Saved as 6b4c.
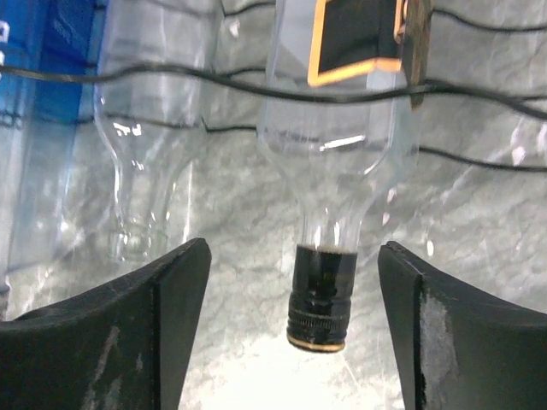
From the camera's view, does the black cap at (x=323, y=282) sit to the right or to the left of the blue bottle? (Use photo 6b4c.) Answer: right
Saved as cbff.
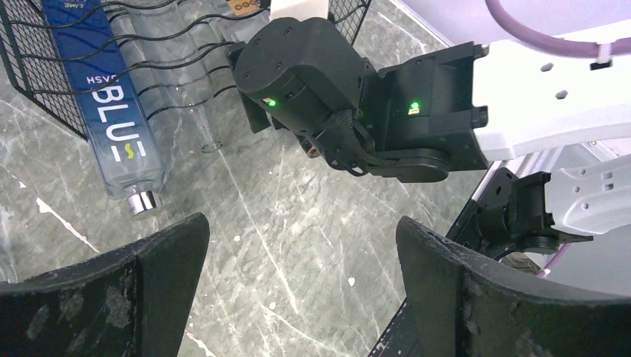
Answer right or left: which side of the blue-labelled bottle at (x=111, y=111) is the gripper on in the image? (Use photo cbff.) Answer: right
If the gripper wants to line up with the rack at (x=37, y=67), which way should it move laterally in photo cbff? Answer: left
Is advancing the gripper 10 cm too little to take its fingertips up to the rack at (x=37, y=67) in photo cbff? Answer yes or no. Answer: yes
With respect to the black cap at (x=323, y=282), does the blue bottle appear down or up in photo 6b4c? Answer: up
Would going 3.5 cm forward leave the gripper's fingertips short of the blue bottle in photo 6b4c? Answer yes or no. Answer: yes
